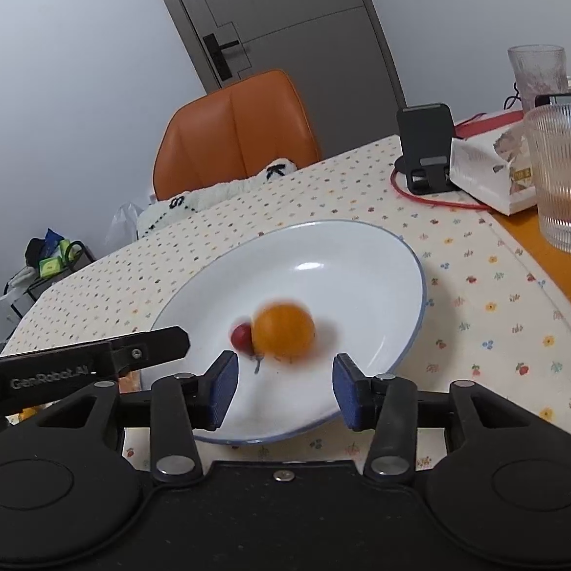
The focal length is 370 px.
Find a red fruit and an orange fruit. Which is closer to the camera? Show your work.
Red fruit: pixel (241, 335), depth ≈ 25.6 cm
Orange fruit: pixel (283, 331), depth ≈ 22.4 cm
Compare the depths: 22.4 < 25.6
Closer: orange fruit
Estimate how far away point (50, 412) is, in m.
0.07
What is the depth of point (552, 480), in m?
0.04
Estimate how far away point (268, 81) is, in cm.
73.9
